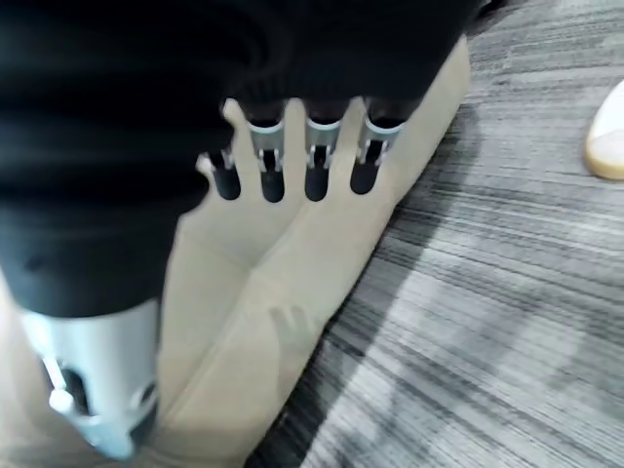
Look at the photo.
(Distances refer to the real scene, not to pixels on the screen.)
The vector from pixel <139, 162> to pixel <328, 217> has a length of 326 millimeters.
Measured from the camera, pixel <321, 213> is 372 millimeters away.
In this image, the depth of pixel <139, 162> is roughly 59 millimeters.
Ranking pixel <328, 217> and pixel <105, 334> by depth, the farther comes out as pixel <328, 217>.
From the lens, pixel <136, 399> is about 92 millimeters away.
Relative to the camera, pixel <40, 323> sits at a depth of 73 millimeters.
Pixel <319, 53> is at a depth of 65 millimeters.
